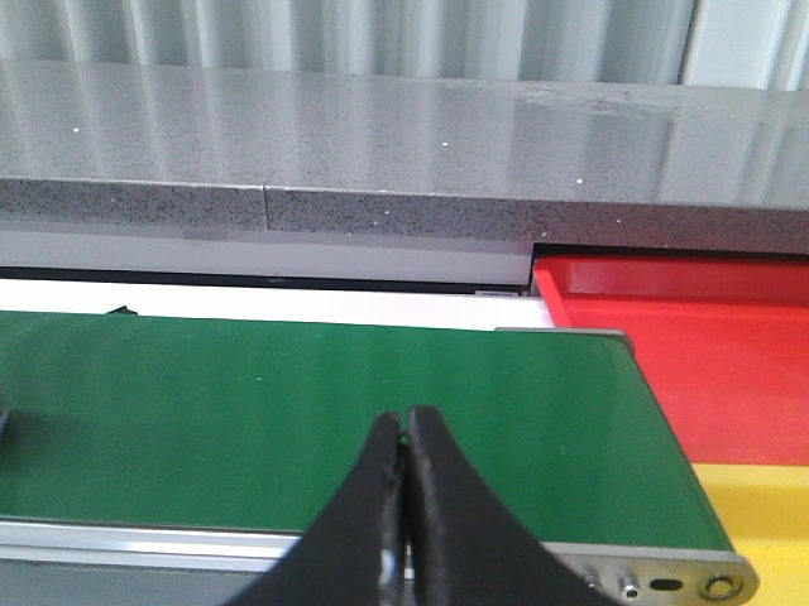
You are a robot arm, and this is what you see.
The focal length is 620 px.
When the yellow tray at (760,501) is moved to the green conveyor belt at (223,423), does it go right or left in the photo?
left

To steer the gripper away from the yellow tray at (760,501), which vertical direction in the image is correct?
up

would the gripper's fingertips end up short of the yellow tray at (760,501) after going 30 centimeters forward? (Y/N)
N

